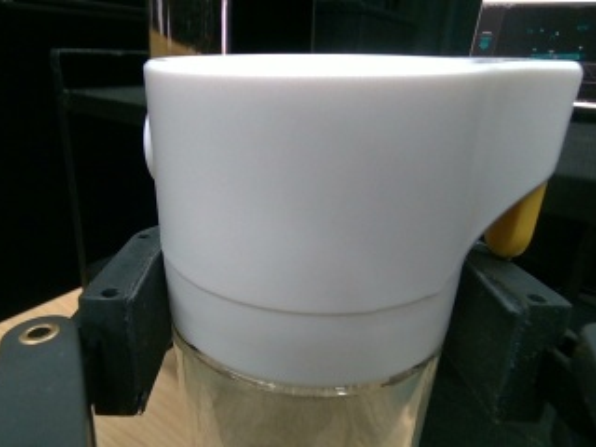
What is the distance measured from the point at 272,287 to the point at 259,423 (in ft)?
0.091

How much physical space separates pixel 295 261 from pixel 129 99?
10.95 inches

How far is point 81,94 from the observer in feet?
0.973

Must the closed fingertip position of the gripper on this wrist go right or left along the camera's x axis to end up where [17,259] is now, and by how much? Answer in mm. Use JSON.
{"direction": "left", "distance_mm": 733}

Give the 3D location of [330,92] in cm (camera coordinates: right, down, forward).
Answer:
(0.4, -1.5, 4.6)

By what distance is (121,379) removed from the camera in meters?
0.066

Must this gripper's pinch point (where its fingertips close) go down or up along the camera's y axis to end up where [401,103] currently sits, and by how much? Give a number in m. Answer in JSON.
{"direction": "up", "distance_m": 0.020}

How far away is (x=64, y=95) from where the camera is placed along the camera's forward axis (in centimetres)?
30.3

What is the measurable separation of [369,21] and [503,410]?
188.2 cm

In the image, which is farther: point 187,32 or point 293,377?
point 187,32

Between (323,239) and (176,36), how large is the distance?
0.248 meters

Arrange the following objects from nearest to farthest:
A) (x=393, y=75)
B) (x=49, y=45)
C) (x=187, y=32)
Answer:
(x=393, y=75)
(x=187, y=32)
(x=49, y=45)

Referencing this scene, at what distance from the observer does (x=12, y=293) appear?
1005mm

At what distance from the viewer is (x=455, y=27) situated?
223.1cm

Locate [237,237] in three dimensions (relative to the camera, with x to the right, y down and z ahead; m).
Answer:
(-0.008, 0.002, 0.055)

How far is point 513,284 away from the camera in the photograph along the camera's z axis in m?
0.072

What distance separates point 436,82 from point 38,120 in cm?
115.9

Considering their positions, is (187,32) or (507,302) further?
(187,32)

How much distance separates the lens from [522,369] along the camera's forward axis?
0.069m

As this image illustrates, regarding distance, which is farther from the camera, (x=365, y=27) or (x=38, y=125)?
(x=365, y=27)

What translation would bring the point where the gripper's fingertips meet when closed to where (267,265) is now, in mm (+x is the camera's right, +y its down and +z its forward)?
(-3, -1, -57)

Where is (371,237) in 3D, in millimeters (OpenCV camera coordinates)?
(10, 2, 54)

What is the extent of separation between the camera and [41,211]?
101.7 centimetres

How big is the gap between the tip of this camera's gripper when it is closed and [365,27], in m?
1.812

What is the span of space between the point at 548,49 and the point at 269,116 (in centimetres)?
240.8

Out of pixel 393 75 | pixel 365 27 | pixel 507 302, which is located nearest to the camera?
pixel 393 75

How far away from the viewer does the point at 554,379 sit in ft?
0.218
